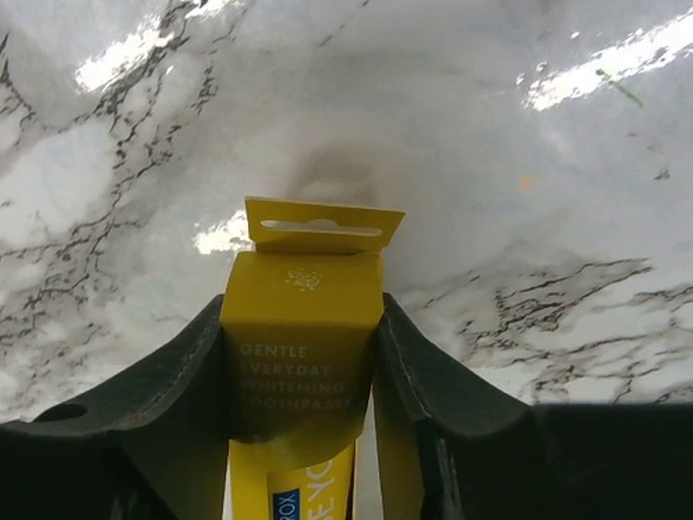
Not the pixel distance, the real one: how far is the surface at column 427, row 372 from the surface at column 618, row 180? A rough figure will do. roughly 8 cm
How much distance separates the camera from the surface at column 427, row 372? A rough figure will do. roughly 9 cm
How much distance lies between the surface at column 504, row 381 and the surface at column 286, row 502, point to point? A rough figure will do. roughly 7 cm
